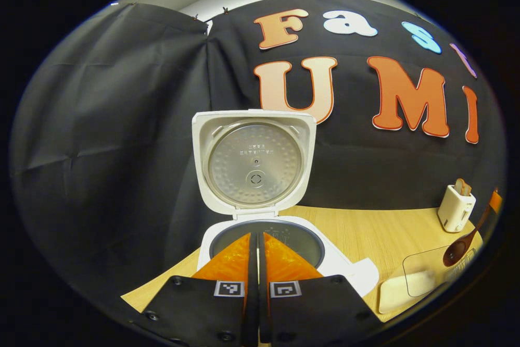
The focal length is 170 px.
To fit around the lid, the fingers should spread 0.237 m.
The distance from the camera to the lid comes out to 0.317 m.
